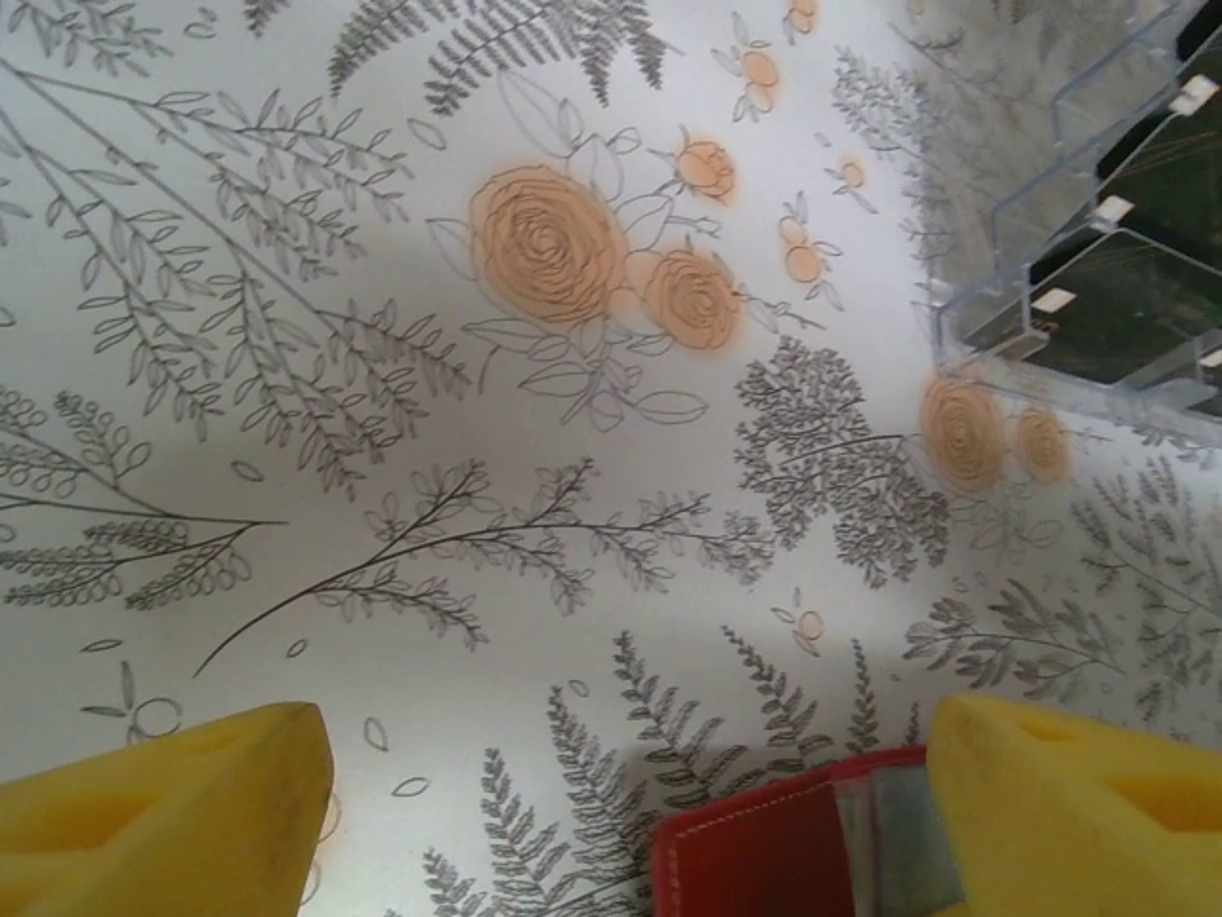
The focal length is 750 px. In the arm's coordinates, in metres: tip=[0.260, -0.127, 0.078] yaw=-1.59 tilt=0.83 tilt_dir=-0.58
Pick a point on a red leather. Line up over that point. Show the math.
Red leather: pixel (760, 851)
Spot straight below the gripper: (468, 696)
Gap right in the image ≈ 0.066 m
Gap up in the image ≈ -0.036 m
Image right, in the arm's axes = (cos(yaw), sin(yaw)) = (cos(-1.59), sin(-1.59)) = (-0.019, -1.000)
Image up, in the arm's axes = (-sin(yaw), cos(yaw)) = (1.000, -0.019)
Move = gap right · image right + gap up · image up = 0.066 · (-0.019, -1.000) + (-0.036) · (1.000, -0.019) = (-0.037, -0.065) m
Goal = tip + move = (0.260, -0.127) + (-0.037, -0.065) = (0.223, -0.192) m
Distance to move = √((-0.037)² + (-0.065)²) = 0.075 m
Lined up already (within 0.02 m)? 0.075 ≥ 0.02, so no
